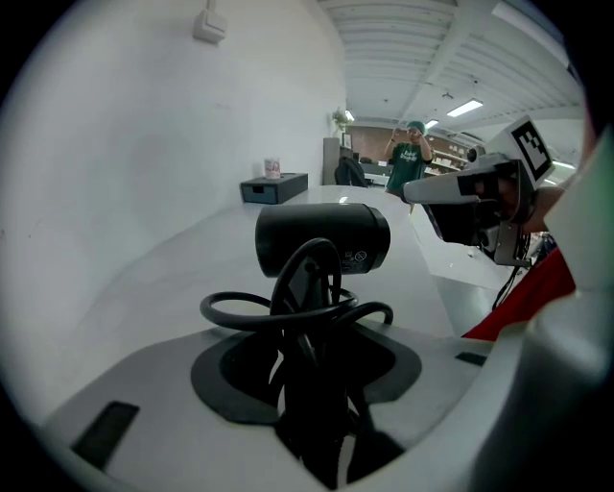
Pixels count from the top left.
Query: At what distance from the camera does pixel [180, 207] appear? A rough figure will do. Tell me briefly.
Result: About 29 centimetres.
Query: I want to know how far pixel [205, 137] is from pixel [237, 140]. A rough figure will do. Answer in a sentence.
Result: The distance is about 12 centimetres.
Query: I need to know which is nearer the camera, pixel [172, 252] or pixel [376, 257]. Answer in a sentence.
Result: Pixel [376, 257] is closest.
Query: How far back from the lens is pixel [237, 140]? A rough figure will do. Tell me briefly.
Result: Around 39 centimetres.
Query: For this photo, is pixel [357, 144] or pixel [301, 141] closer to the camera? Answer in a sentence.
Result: Pixel [301, 141] is closer.
